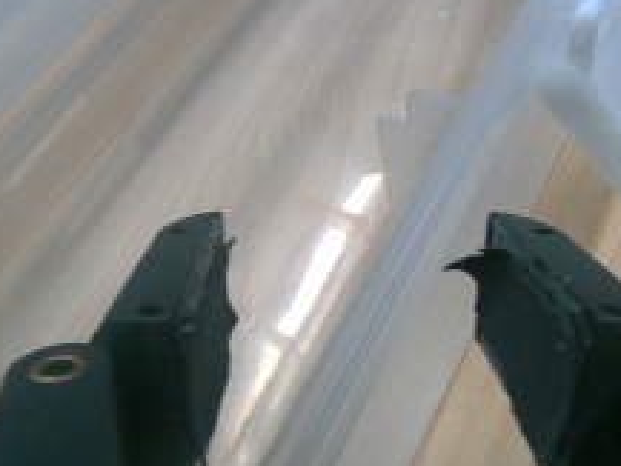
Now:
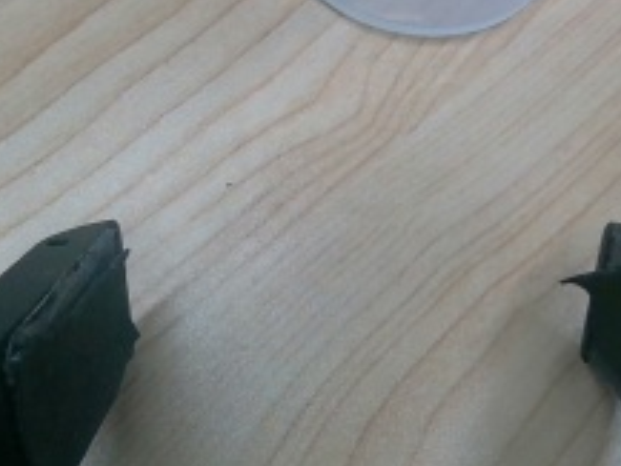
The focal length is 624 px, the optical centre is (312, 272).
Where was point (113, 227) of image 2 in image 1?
on the gripper
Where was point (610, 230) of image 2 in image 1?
on the gripper
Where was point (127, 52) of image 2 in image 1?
out of view
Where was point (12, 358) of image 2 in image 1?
on the gripper
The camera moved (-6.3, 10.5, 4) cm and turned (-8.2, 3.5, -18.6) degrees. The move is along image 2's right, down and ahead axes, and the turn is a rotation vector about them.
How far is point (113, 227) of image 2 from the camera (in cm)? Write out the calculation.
Same point in image 1: it moves with the camera, so can't triangulate
Depth ≈ 9.1 cm
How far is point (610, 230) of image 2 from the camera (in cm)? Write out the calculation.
Same point in image 1: it moves with the camera, so can't triangulate
Depth ≈ 8.8 cm
